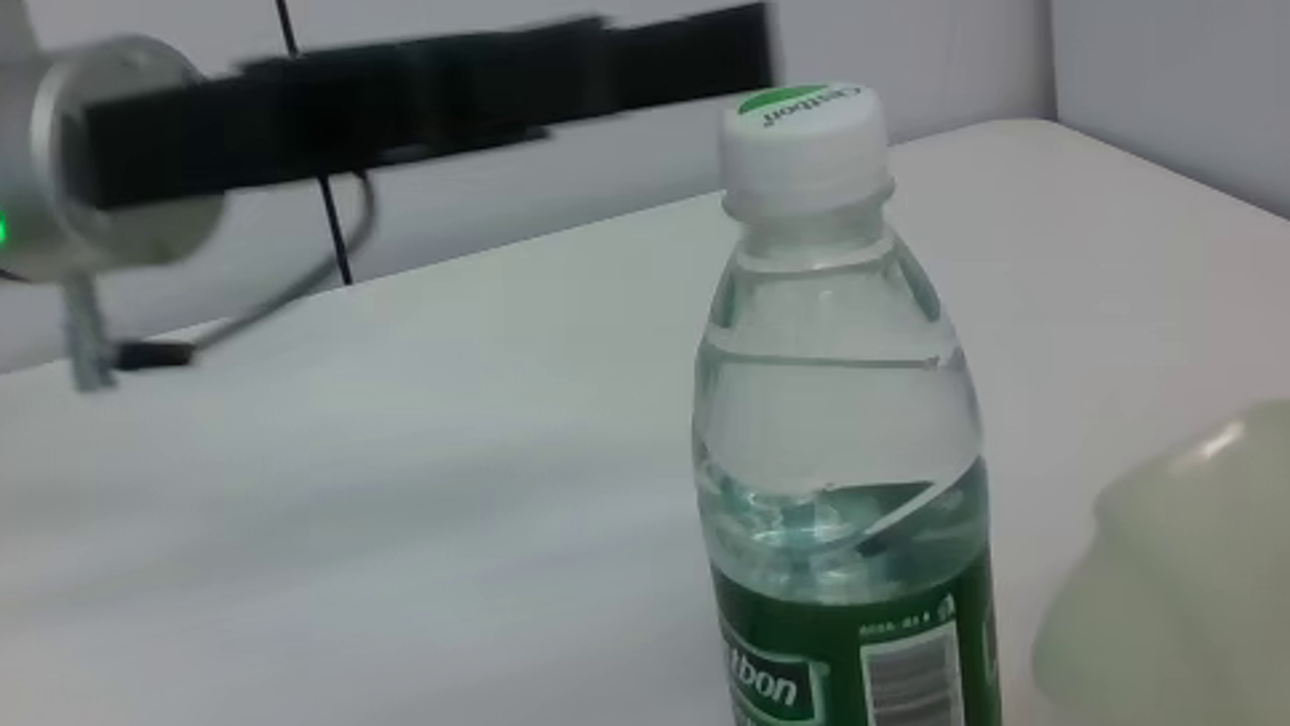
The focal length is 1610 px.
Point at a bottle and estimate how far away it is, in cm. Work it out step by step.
Position in the image: (839, 468)
Edge pixels: (702, 511), (983, 478)
Apparent size = sqrt((983 - 702)^2 + (511 - 478)^2) = 283 px
True size: about 5.7 cm
Depth = focal length * true size / apparent size = 1610 * 5.7 / 283 = 32.4 cm
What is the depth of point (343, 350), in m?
0.703
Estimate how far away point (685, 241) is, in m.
0.749
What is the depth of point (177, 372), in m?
0.714
